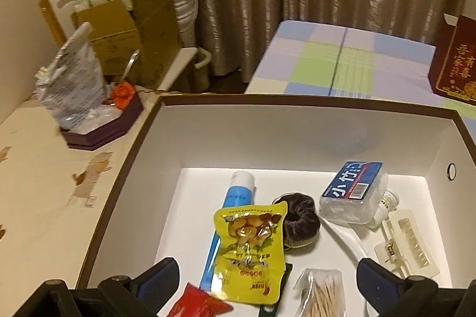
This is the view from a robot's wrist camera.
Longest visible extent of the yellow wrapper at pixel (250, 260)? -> ~10.3 centimeters
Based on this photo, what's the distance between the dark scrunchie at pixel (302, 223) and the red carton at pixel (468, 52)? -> ~43.6 centimeters
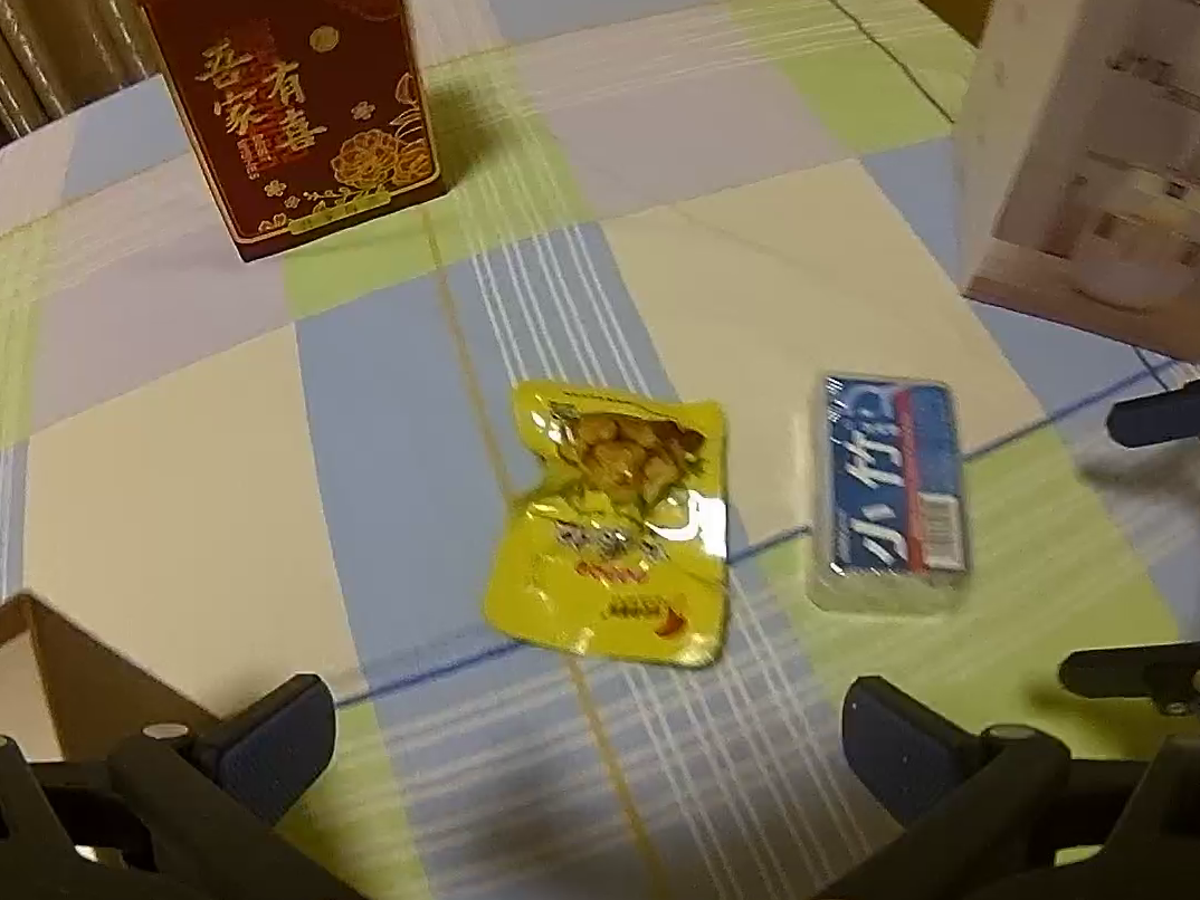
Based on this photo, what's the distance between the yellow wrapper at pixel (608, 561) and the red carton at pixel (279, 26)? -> ~24.7 centimeters
